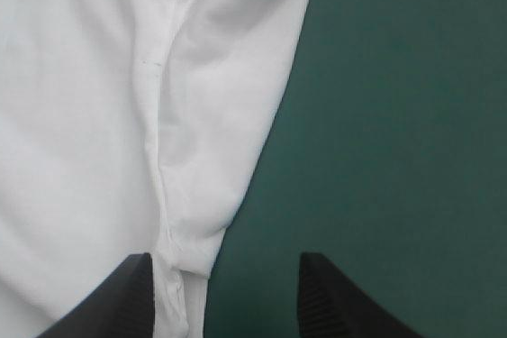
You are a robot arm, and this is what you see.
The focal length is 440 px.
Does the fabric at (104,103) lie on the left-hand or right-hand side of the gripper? left
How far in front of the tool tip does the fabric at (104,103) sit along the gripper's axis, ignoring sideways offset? approximately 17.8 centimetres
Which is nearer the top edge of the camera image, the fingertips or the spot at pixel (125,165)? the spot at pixel (125,165)
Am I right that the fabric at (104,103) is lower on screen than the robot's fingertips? no
